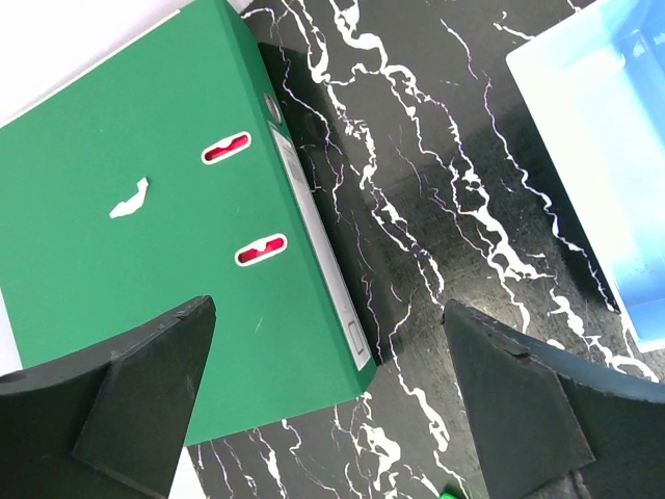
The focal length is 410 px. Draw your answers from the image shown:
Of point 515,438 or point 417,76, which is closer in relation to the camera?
point 515,438

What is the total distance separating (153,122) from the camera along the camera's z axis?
31.2 cm

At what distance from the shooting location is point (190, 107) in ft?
0.996

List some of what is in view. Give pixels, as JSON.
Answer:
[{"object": "green ring binder", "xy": [156, 260]}]

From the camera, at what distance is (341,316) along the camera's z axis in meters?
0.288

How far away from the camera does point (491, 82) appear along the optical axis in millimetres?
286

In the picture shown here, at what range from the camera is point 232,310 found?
0.292m

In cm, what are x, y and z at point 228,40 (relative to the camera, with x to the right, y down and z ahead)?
(-7.9, -15.9, 29.9)

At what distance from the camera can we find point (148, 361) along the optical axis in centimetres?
9.7

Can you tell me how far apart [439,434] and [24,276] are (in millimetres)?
373

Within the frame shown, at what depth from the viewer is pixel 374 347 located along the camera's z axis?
13.46 inches

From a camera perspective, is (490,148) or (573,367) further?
(490,148)

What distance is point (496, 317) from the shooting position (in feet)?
0.971

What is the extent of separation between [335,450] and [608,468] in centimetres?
33.9

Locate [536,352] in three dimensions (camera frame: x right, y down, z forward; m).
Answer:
(0.047, 0.023, 0.093)

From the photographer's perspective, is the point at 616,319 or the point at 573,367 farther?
the point at 616,319

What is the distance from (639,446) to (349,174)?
30.1 cm
